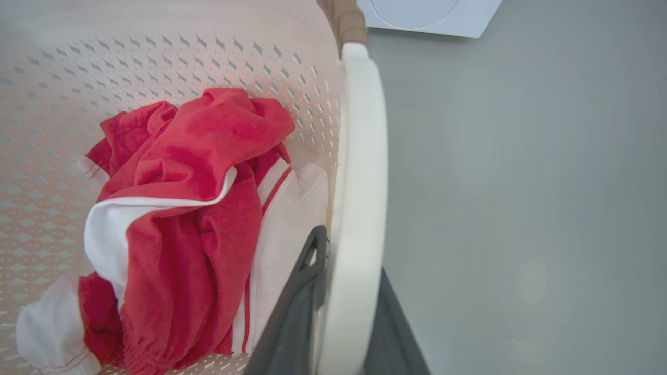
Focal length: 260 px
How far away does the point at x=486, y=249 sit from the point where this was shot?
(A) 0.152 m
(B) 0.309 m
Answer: B
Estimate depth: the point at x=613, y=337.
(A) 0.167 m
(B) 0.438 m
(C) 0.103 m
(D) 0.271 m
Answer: D
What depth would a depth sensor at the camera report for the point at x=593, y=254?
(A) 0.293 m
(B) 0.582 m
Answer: A
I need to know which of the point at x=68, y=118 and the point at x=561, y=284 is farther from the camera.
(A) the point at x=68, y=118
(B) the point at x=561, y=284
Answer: B
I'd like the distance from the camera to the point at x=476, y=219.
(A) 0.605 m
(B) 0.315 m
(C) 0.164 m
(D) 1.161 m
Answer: B
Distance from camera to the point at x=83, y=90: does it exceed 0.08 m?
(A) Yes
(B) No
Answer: A
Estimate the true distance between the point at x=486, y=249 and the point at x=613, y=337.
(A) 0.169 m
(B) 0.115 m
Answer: A
